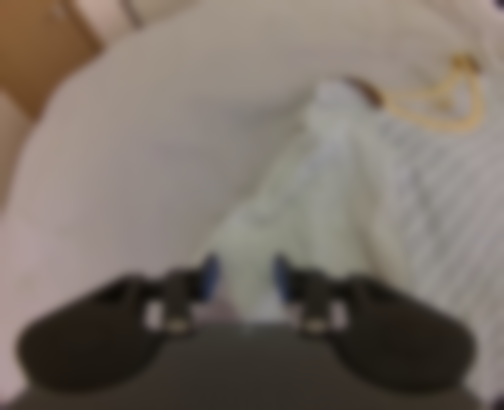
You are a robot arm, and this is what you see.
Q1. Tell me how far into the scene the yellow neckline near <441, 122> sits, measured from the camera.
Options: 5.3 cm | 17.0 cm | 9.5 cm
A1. 17.0 cm

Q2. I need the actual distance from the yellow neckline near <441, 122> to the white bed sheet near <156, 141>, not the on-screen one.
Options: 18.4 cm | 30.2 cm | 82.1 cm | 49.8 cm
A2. 30.2 cm

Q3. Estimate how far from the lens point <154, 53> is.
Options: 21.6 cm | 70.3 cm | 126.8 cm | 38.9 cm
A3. 38.9 cm

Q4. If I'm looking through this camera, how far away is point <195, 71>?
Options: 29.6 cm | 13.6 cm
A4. 29.6 cm

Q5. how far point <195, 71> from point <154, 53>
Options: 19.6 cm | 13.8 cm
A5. 19.6 cm

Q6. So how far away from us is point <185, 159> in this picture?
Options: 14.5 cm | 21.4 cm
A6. 21.4 cm

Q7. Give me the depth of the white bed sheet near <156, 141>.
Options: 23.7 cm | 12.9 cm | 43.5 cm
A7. 23.7 cm

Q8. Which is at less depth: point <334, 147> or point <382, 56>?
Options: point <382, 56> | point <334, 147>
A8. point <334, 147>

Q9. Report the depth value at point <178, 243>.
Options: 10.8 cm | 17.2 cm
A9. 17.2 cm

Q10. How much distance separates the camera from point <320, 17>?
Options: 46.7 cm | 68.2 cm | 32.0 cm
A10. 32.0 cm

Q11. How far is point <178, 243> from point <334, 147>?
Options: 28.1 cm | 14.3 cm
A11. 14.3 cm

